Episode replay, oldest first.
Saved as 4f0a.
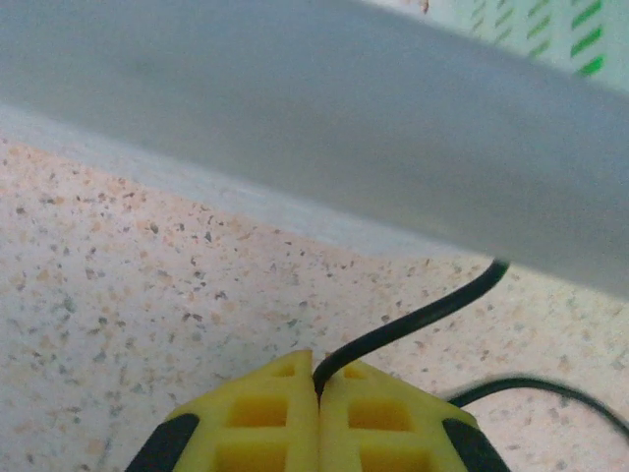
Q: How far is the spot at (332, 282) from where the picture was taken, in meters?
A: Depth: 0.126 meters.
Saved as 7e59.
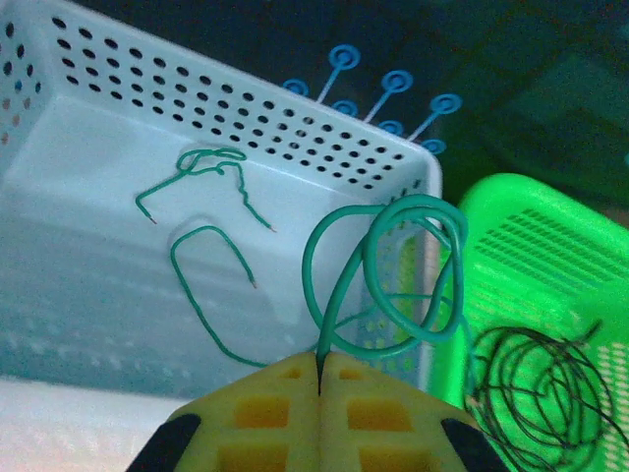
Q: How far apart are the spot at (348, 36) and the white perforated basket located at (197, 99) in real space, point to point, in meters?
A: Around 0.116 meters.
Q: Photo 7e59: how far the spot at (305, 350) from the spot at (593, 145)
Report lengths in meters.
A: That's roughly 0.249 meters.
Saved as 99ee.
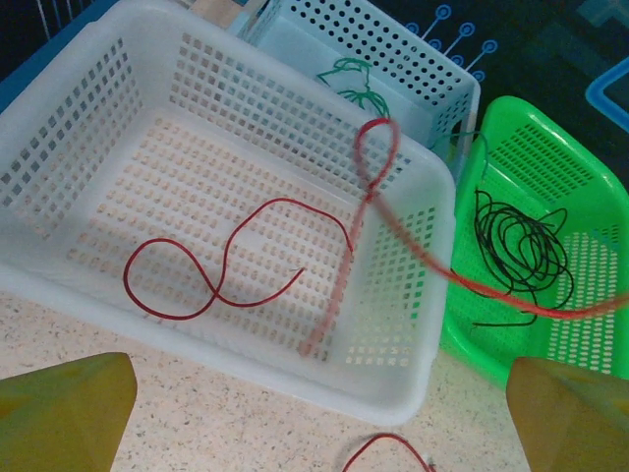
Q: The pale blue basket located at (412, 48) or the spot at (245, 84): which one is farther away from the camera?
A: That would be the pale blue basket located at (412, 48).
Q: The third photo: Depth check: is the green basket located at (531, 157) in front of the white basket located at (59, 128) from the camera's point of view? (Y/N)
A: N
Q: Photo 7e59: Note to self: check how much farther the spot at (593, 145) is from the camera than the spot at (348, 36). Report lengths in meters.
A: Looks like 0.043 meters.
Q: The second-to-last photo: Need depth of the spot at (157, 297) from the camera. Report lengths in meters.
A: It's about 0.260 meters away.
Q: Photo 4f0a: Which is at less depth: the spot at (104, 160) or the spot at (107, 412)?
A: The nearer one is the spot at (107, 412).
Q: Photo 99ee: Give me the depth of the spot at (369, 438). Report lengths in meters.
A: It's 0.375 meters away.
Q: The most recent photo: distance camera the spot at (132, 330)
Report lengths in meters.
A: Roughly 0.235 meters from the viewpoint.
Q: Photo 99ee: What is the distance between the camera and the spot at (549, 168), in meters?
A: I'd estimate 0.556 meters.
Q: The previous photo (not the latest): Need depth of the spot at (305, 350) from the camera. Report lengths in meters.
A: Around 0.285 meters.
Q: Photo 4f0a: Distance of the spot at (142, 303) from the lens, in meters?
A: Depth: 0.114 meters.
